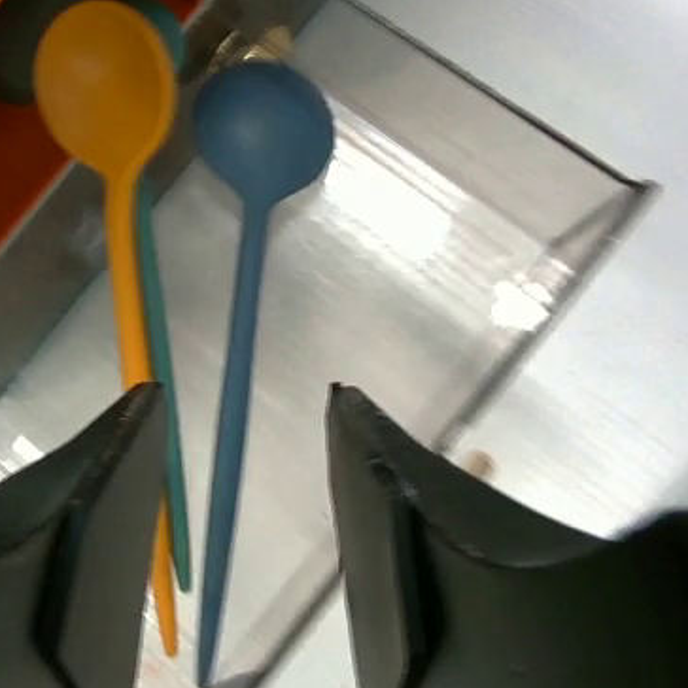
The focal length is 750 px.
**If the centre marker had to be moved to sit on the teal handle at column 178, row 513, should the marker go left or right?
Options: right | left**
left

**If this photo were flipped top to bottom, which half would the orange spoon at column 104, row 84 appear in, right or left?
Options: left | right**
left

